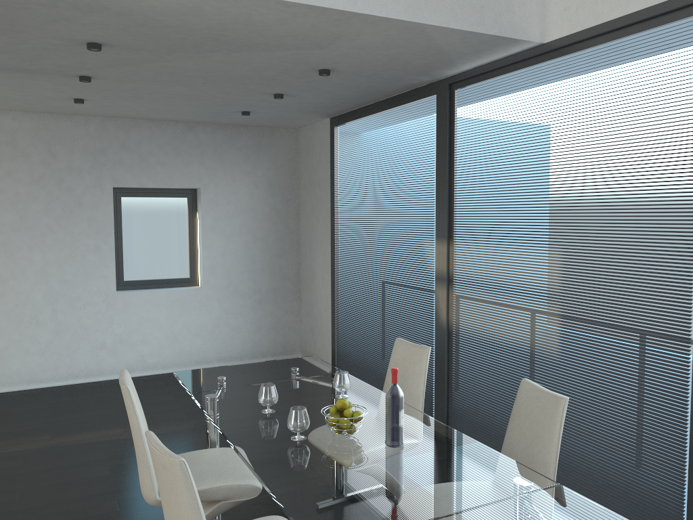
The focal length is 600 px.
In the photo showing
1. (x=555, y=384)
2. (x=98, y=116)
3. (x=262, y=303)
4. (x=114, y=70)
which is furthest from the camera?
(x=262, y=303)

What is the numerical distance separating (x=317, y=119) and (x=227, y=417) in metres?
4.11

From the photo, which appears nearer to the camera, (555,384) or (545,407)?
(545,407)

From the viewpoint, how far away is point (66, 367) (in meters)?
6.08

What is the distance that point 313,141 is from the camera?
6.63m

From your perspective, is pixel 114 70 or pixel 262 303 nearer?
pixel 114 70

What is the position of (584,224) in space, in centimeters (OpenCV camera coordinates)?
(133, -20, 336)

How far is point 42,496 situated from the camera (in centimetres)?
365

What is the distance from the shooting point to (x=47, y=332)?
5.98 metres

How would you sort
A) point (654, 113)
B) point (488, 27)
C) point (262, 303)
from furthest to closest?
point (262, 303) > point (488, 27) > point (654, 113)

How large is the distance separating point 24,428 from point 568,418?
162 inches

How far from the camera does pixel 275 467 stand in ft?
7.51

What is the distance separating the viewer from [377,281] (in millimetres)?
5450

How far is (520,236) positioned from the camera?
3.78 metres

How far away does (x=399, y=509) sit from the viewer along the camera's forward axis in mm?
1958

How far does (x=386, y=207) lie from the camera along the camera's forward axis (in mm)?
5284

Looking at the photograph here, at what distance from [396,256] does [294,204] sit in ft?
7.43

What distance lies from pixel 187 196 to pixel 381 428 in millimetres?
4676

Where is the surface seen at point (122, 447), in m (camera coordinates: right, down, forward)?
(-1.65, 1.38, 4.42)

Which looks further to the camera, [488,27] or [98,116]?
[98,116]

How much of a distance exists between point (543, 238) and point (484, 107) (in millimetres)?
1059

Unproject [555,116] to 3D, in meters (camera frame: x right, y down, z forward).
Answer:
(1.22, -0.84, 3.52)

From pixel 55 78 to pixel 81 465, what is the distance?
2.76 m
